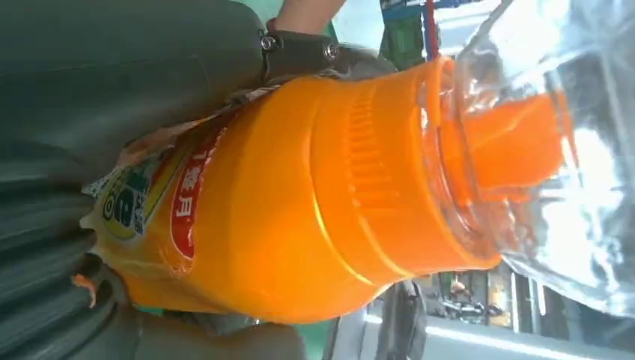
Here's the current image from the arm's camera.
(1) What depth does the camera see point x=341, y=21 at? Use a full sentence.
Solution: The range from the camera to point x=341, y=21 is 36.5 in.
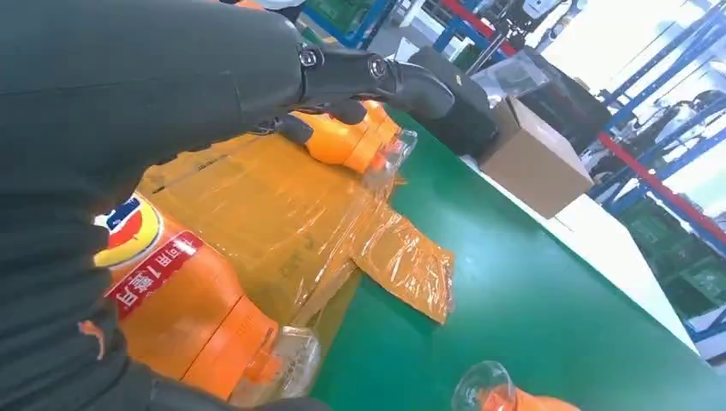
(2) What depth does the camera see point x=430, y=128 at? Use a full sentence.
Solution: The range from the camera to point x=430, y=128 is 30.6 in.
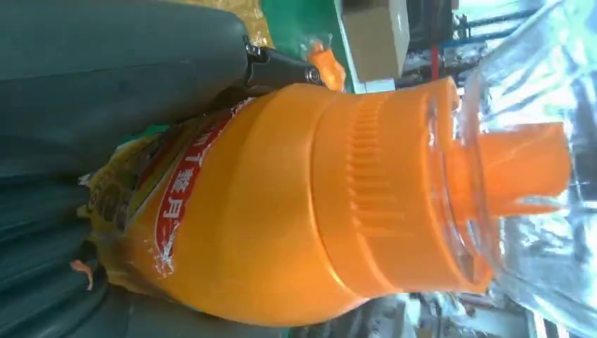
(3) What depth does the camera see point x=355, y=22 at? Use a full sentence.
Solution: The range from the camera to point x=355, y=22 is 31.3 in.
